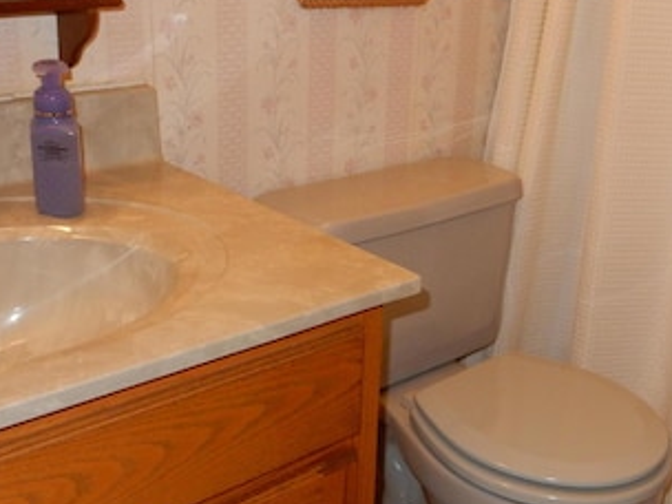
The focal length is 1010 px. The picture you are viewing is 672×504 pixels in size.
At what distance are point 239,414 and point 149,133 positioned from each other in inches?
22.5

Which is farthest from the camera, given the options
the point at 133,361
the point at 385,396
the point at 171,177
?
the point at 385,396

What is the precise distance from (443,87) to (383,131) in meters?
0.16

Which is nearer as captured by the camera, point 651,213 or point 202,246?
point 202,246

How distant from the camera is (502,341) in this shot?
207 cm

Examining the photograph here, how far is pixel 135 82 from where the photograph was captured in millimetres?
1520

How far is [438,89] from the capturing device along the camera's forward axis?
74.4 inches

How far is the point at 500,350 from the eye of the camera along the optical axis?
6.84 ft

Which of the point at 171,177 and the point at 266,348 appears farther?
the point at 171,177

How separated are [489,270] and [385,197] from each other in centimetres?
29

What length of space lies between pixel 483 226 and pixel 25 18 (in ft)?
2.68

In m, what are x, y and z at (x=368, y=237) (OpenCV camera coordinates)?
(0.05, -0.02, 1.60)

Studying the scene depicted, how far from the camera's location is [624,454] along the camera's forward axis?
59.4 inches

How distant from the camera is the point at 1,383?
0.93 m

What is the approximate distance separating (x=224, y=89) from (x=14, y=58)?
0.32 meters

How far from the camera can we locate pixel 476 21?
1.90m

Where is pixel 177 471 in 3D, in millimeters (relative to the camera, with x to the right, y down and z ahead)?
(-163, 230, 1077)

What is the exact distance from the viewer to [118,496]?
3.40 feet

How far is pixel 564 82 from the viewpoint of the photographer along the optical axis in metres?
1.89

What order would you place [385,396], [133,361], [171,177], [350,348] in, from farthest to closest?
[385,396], [171,177], [350,348], [133,361]

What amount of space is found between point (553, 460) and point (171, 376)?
702mm

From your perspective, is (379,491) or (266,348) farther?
(379,491)

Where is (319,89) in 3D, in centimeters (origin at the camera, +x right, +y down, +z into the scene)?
(-3, -27, 172)
